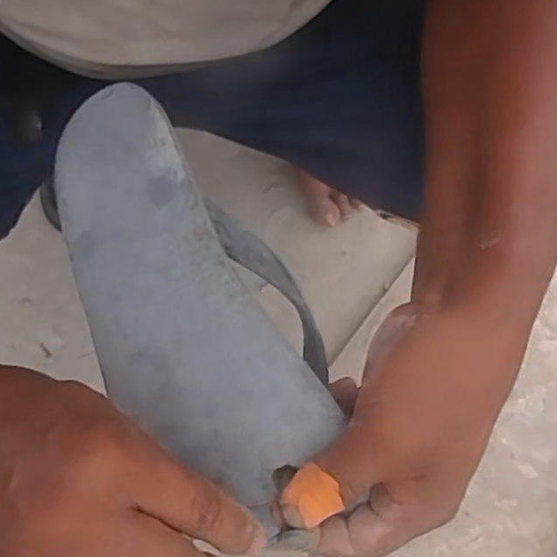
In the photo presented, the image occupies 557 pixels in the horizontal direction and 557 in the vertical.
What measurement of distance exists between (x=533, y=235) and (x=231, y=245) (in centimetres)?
13.4

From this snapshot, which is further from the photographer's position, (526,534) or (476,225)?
(526,534)

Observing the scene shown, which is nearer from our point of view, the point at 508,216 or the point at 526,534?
the point at 508,216

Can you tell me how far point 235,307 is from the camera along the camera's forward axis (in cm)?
28.0

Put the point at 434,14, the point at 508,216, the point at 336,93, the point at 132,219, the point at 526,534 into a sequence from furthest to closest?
1. the point at 526,534
2. the point at 336,93
3. the point at 434,14
4. the point at 132,219
5. the point at 508,216

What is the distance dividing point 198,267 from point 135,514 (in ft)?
0.37

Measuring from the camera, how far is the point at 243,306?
0.919 feet

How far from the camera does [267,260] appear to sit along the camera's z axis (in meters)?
0.30

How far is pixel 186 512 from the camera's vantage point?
0.23m

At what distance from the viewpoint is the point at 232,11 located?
0.36 meters

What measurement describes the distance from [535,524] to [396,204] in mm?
477

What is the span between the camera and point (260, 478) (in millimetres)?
282

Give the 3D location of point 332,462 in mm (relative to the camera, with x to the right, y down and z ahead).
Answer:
(22, 76, 258)

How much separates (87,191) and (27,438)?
0.455ft

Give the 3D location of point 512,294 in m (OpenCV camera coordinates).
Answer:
(0.097, 0.007, 0.265)

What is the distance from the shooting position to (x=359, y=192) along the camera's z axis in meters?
0.43

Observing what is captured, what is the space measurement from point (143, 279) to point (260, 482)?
0.11 m

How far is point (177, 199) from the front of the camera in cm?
29.4

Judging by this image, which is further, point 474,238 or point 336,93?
point 336,93

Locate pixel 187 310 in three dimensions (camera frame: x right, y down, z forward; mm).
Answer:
(-42, 15, 287)

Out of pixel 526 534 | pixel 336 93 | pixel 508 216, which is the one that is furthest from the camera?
pixel 526 534

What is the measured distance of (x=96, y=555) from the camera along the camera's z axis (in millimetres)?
214

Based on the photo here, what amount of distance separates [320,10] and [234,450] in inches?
11.31
